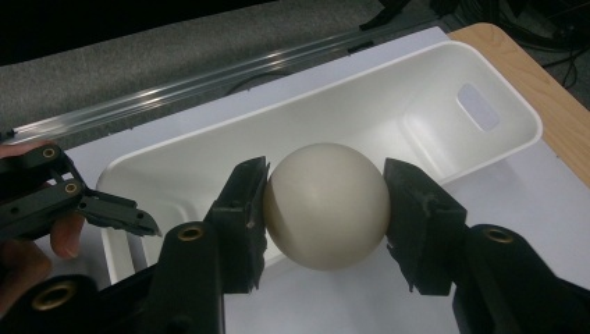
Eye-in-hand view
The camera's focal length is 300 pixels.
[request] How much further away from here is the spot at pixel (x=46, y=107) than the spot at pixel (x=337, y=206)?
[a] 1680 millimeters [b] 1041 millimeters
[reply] b
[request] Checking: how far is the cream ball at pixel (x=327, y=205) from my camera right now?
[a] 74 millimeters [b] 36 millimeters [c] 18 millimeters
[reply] a
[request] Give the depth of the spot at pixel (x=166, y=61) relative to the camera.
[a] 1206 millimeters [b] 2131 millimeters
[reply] a
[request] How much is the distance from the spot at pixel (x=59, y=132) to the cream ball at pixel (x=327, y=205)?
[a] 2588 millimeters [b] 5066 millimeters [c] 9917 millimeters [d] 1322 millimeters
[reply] d
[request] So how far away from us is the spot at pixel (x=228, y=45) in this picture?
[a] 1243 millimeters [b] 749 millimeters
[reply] a
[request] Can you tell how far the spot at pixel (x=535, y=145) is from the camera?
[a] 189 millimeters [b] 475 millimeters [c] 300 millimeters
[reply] c
